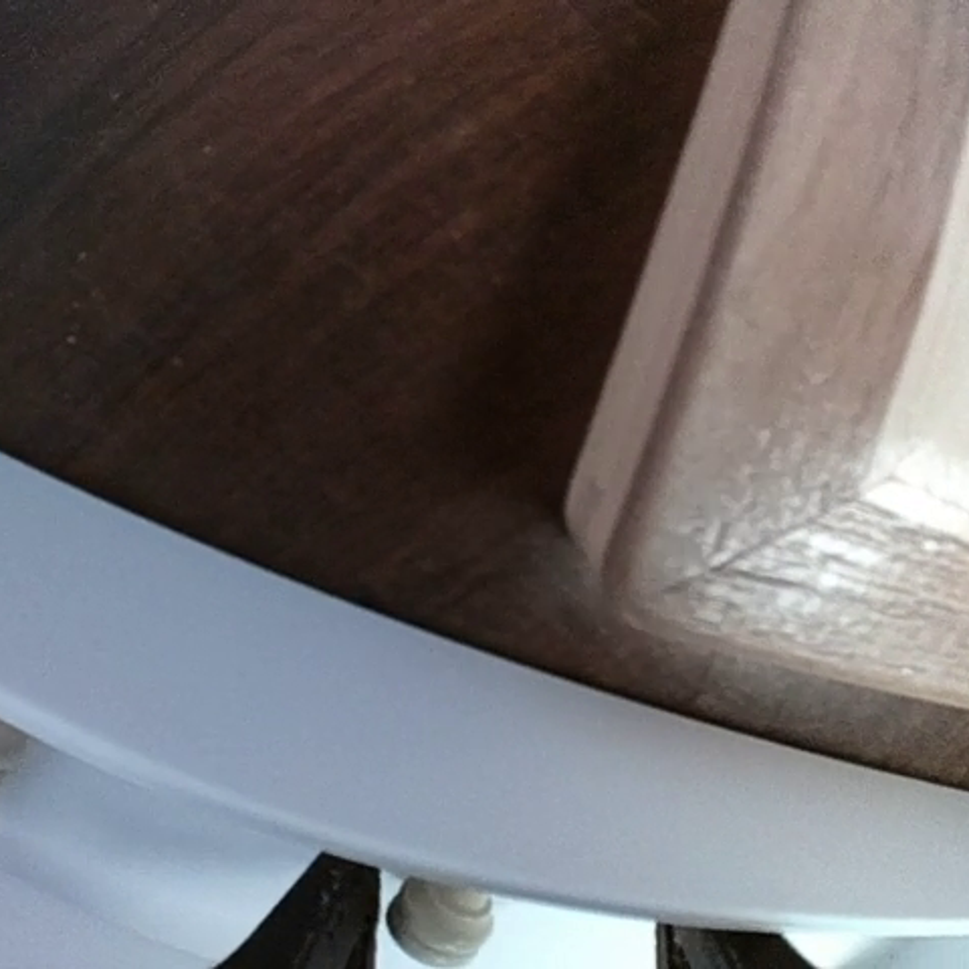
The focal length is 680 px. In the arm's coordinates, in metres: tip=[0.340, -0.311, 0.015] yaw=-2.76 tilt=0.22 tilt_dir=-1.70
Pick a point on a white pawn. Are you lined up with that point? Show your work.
White pawn: pixel (443, 923)
Spot straight below the gripper: (515, 828)
Offset right in the picture ≈ -0.012 m
Offset up in the picture ≈ -0.010 m
Picture right, in the arm's axes = (cos(yaw), sin(yaw)) = (cos(-2.76), sin(-2.76)) = (-0.928, -0.372)
Picture up, in the arm's axes = (-sin(yaw), cos(yaw)) = (0.372, -0.928)
Move = offset right × picture right + offset up × picture up = -0.012 × (-0.928, -0.372) + (-0.010) × (0.372, -0.928) = (0.007, 0.014) m
Goal = tip + move = (0.340, -0.311) + (0.007, 0.014) = (0.347, -0.297) m
Length of the move = √(0.007² + 0.014²) = 0.016 m
Lined up (within 0.02 m)? 0.016 < 0.02, so yes
